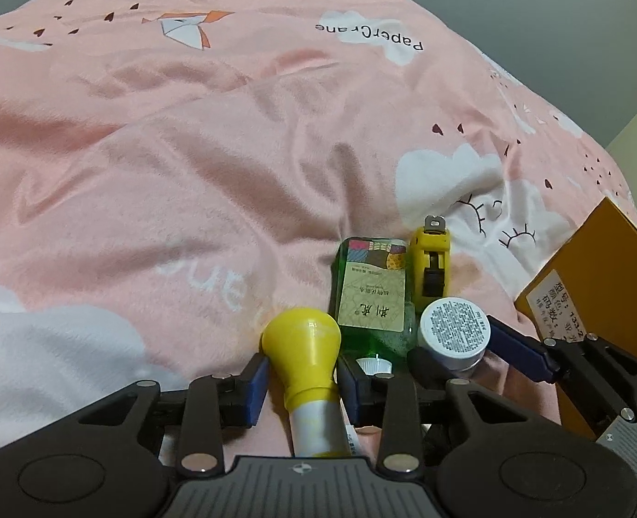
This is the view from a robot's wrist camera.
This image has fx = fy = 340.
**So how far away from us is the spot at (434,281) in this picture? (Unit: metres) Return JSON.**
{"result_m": 0.188}

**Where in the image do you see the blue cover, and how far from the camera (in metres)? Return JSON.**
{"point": null, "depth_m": null}

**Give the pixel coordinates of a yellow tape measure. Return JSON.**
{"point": [431, 258]}

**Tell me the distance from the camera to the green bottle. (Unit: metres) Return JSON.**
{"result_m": 0.191}

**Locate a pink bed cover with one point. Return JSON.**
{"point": [171, 167]}

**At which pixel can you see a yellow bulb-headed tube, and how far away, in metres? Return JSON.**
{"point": [305, 347], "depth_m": 0.134}

